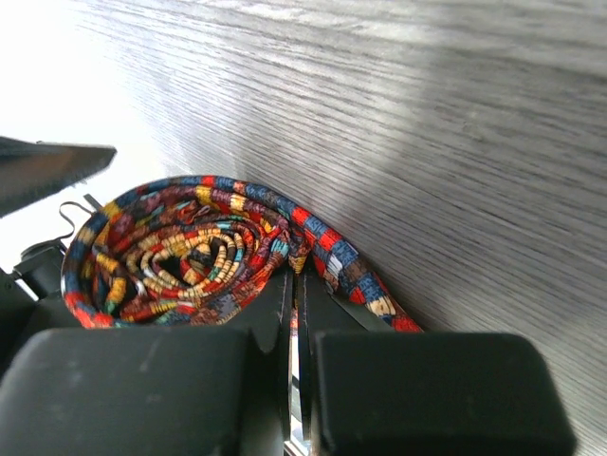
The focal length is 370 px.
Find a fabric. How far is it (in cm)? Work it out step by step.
Location: (182, 251)
Edges: (68, 250), (358, 254)
Span in pixels = sqrt((358 - 68)**2 + (254 - 250)**2) = 290 px
Actual span ~ 9.9 cm
Depth = focal length * actual span / span in pixels = 370 * 9.9 / 290 = 12.6 cm
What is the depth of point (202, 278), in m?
0.132
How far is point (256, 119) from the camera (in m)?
0.115
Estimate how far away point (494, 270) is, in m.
0.082
